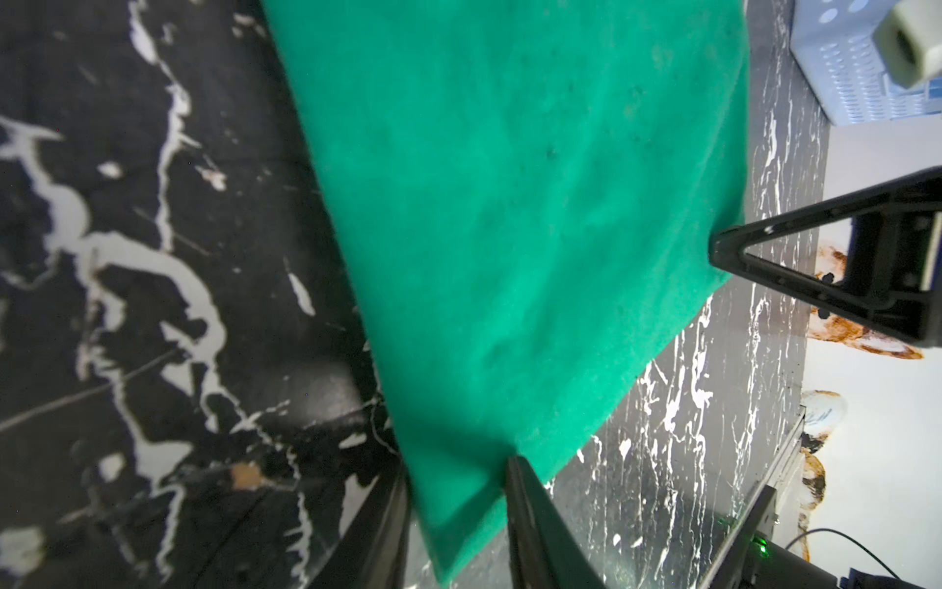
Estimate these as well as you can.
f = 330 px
Operator: The green cloth at (528, 136) sits on which side of the fingers, left or right? Tell me briefly.
Robot: I'm going with right.
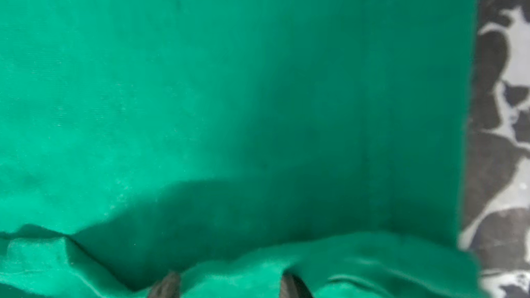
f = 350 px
Operator: The green cloth at (177, 88) sits on which side of the fingers, left or right? Tell me briefly.
Robot: I'm going with left.
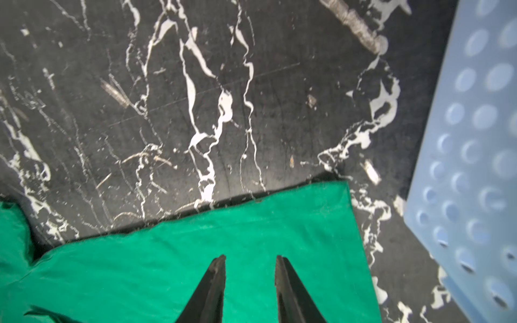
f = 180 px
Operator: The green cloth at (115, 277) sits on which side of the fingers, left or right? Tell me briefly.
Robot: I'm going with left.
